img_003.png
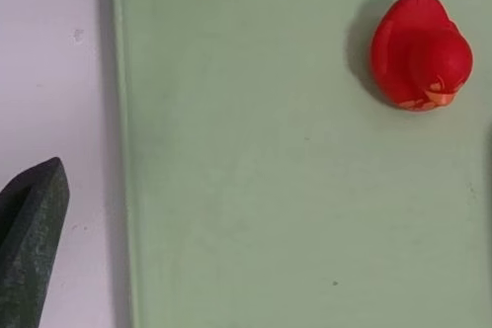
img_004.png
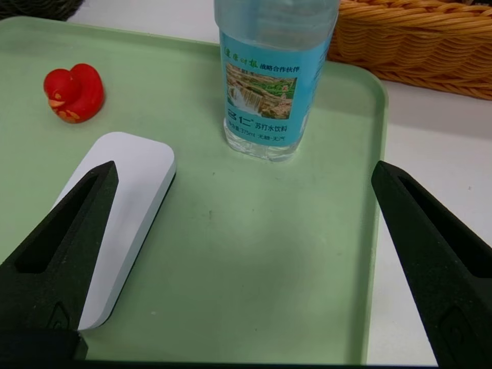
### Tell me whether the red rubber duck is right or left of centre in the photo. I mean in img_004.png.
Left.

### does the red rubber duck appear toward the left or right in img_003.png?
Right.

